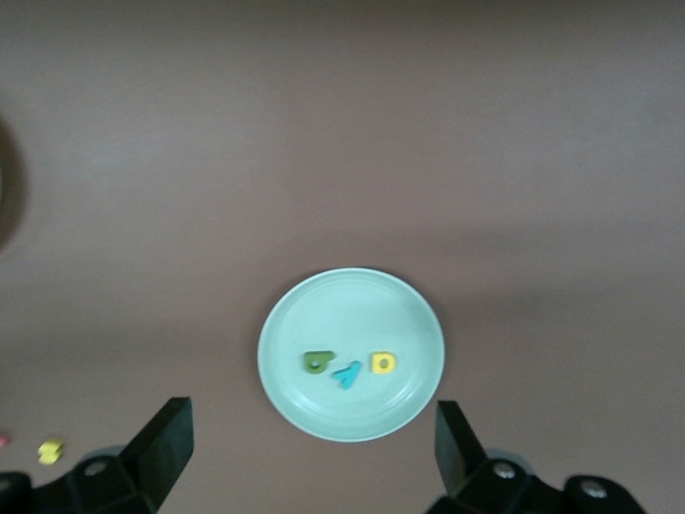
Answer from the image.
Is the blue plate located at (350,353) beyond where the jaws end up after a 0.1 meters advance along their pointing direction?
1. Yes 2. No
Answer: 1.
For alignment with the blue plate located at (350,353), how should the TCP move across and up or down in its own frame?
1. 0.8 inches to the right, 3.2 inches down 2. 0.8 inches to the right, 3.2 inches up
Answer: 1.
